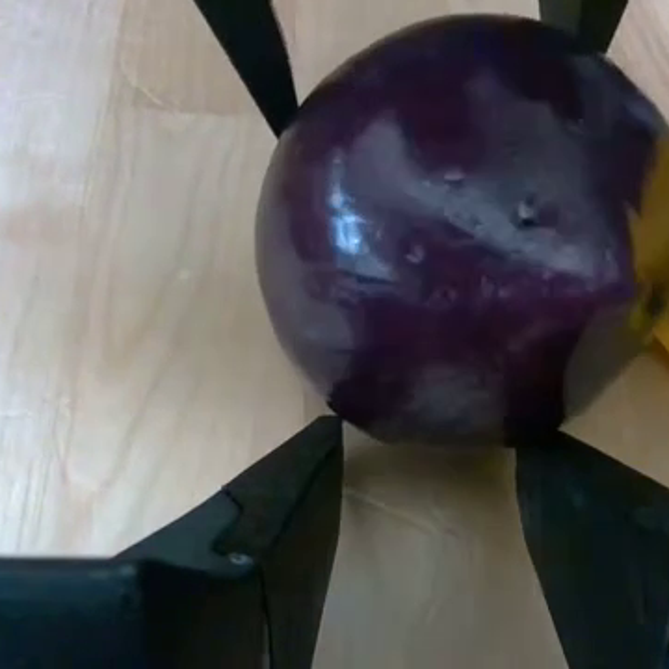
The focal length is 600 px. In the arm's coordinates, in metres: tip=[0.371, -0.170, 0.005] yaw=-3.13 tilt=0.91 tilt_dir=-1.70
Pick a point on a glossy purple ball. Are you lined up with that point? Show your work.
Glossy purple ball: at (463, 222)
Going straight down, the gripper lands at: (416, 445)
Error right in the picture ≈ -0.008 m (as if seen from straight overhead; perspective puts the point's pixel right of the landing spot)
Error up in the picture ≈ 0.005 m
Picture right, in the arm's axes = (cos(yaw), sin(yaw)) = (cos(-3.13), sin(-3.13)) = (-1.000, -0.012)
Picture up, in the arm's axes = (-sin(yaw), cos(yaw)) = (0.012, -1.000)
Move = error right × picture right + error up × picture up = -0.008 × (-1.000, -0.012) + 0.005 × (0.012, -1.000) = (0.008, -0.005) m
New position = tip + move = (0.371, -0.170) + (0.008, -0.005) = (0.379, -0.175) m
Length of the move = √(0.008² + (-0.005)²) = 0.009 m
Lined up (within 0.02 m)? 0.009 < 0.02, so yes
